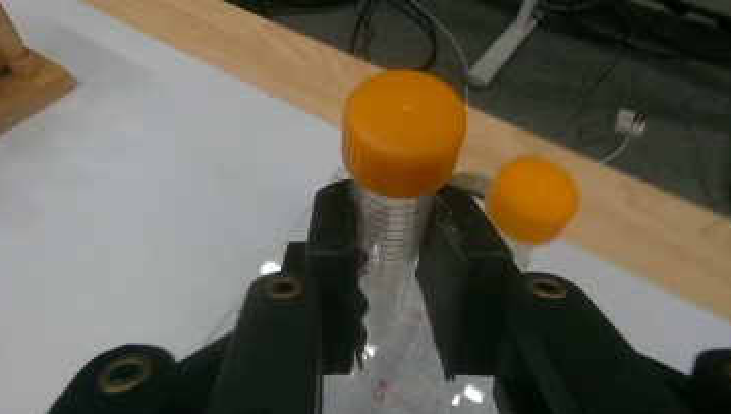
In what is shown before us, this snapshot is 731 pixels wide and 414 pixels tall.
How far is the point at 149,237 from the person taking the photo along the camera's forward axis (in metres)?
0.228

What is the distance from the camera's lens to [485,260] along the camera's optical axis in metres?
0.074

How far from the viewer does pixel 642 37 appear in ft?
5.149

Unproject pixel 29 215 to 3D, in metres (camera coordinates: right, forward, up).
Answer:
(-0.181, 0.228, -0.005)

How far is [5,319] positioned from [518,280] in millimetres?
230

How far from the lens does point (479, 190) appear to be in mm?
294

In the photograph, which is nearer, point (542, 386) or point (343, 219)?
point (542, 386)

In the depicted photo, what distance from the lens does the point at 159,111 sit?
28.4 centimetres

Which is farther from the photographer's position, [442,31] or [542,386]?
[442,31]

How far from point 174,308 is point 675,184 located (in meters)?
1.314

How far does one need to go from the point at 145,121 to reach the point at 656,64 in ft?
5.545

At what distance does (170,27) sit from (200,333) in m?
0.291

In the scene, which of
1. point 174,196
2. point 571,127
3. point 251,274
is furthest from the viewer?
point 571,127

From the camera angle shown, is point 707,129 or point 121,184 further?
point 707,129

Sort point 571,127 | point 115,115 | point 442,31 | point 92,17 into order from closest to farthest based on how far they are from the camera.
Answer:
point 115,115 → point 92,17 → point 571,127 → point 442,31

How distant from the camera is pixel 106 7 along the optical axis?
0.384 meters

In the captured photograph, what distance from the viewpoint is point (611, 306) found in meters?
0.231

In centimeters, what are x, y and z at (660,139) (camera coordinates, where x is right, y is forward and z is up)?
(82.7, 127.0, 18.9)

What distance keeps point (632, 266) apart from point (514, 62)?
1.300 metres

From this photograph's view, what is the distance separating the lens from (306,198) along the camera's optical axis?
0.252m

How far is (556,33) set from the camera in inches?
60.86

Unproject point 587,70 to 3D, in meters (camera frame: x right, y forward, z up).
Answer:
(0.709, 1.433, 0.438)

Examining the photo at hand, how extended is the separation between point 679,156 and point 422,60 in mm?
766
